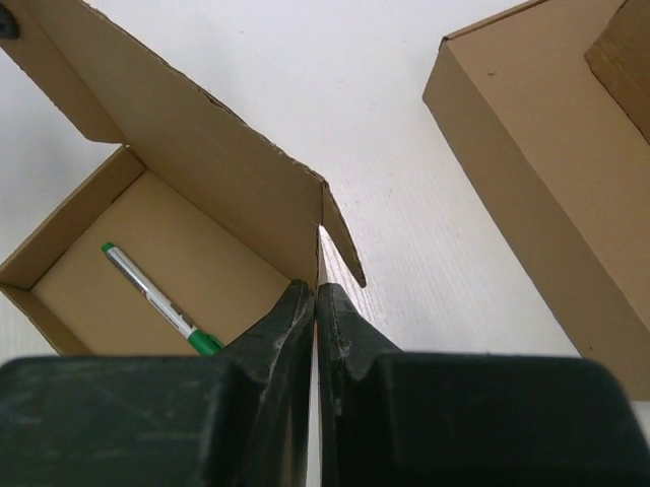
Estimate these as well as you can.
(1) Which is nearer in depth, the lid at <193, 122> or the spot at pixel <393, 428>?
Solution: The spot at pixel <393, 428>
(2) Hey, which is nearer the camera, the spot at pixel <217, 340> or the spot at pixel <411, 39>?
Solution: The spot at pixel <217, 340>
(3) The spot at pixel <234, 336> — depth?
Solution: 27.4 cm
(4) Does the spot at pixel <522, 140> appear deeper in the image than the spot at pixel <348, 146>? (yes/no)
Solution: No
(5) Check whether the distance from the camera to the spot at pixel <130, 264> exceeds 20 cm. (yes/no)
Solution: Yes
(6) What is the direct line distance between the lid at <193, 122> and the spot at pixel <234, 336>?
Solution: 16.7 cm
